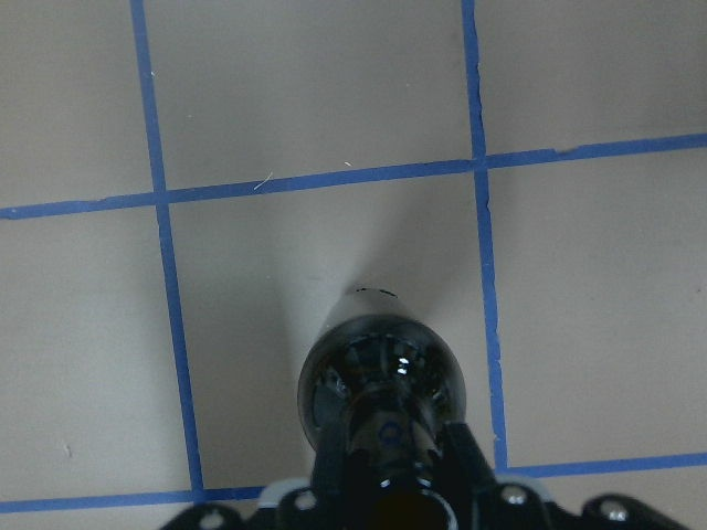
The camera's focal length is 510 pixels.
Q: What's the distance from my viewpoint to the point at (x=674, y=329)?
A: 38.0 centimeters
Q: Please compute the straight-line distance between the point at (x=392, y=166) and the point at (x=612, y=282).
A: 18.5 centimeters
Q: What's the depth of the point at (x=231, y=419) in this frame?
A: 40.3 centimeters
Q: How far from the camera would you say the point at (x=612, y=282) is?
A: 37.9 centimeters
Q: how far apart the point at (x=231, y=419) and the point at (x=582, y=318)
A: 28.1 centimeters
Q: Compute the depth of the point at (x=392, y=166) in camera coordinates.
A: 37.8 centimeters
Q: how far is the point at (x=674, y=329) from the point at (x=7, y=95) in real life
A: 53.5 centimeters
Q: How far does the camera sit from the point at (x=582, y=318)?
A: 38.2 centimeters
